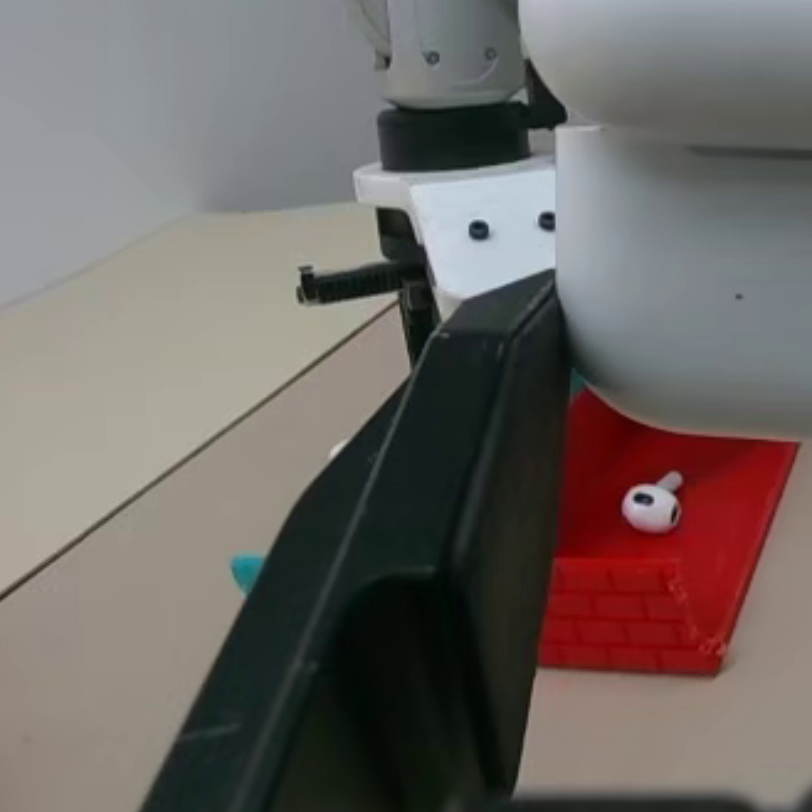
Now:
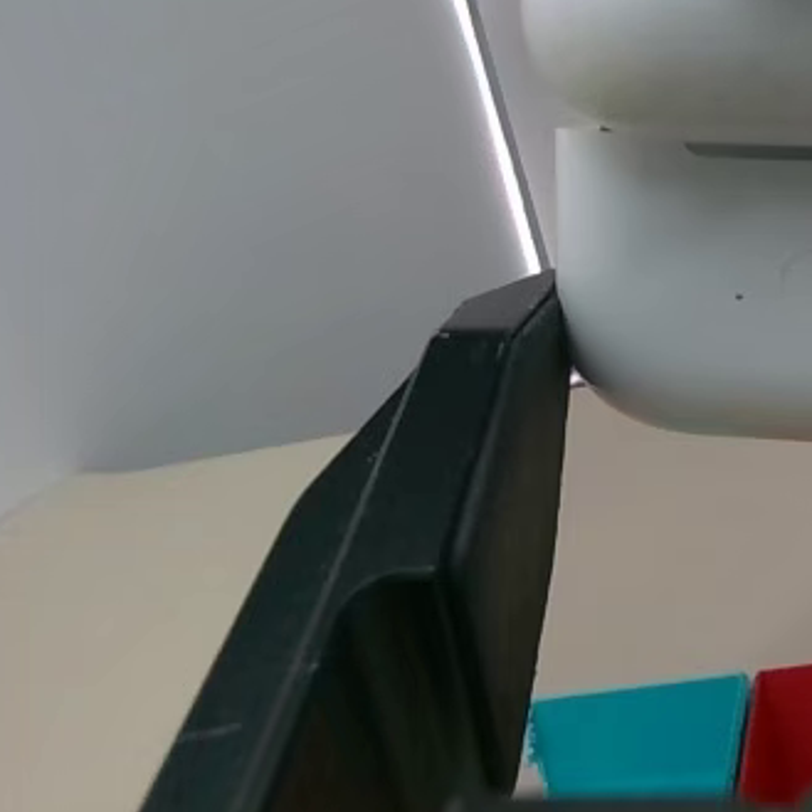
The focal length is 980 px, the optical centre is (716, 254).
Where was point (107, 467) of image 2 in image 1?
[221, 206]
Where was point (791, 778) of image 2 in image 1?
hidden
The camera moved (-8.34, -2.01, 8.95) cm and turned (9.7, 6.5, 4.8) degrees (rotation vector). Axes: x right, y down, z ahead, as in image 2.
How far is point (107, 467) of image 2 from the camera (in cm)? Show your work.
Same point in image 1: (221, 206)
Lens distortion: too large to triangulate
Estimated depth ≈ 75.2 cm
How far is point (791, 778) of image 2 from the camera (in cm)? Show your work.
Same point in image 1: hidden, so can't triangulate
Estimated depth ≈ 26.8 cm
